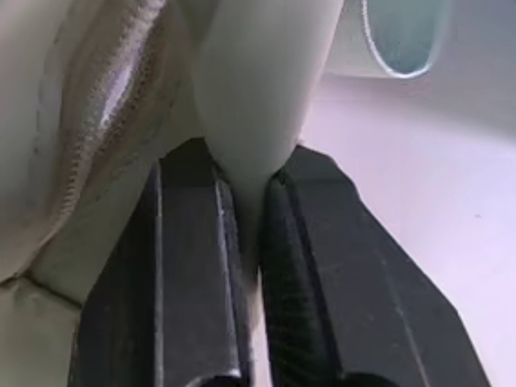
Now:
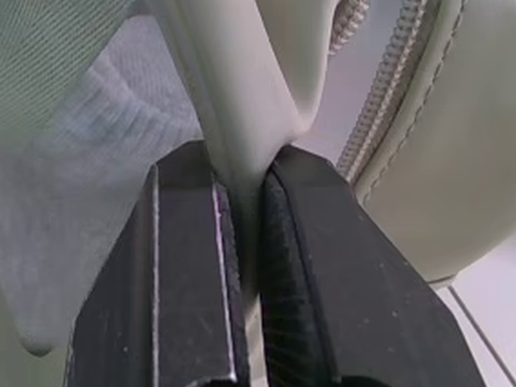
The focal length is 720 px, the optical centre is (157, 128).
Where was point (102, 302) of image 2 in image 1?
on the gripper
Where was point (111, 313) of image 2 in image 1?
on the gripper
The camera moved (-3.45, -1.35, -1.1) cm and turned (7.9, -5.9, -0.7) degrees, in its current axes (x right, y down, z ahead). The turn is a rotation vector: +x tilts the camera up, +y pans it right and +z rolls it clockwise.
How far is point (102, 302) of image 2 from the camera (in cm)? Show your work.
Same point in image 1: it moves with the camera, so can't triangulate
Depth by eye ≈ 6.6 cm
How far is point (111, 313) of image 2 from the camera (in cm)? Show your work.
Same point in image 1: it moves with the camera, so can't triangulate
Depth by eye ≈ 6.4 cm
